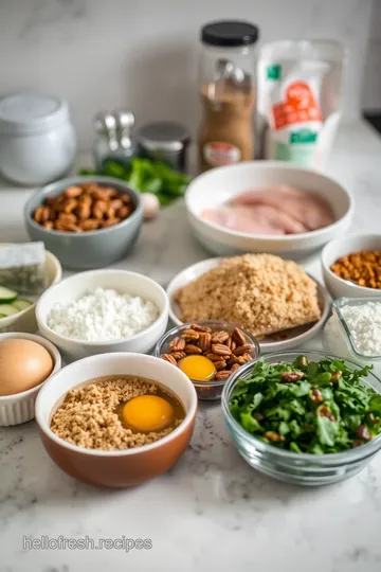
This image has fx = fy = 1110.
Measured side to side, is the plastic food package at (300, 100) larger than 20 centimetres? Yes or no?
No
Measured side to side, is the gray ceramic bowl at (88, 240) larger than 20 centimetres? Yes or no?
No
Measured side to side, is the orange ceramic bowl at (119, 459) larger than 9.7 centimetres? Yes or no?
Yes
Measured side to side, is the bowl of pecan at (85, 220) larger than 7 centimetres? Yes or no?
Yes
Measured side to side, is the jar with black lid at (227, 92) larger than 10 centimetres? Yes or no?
No
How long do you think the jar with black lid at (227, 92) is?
Maybe 0.179 metres.
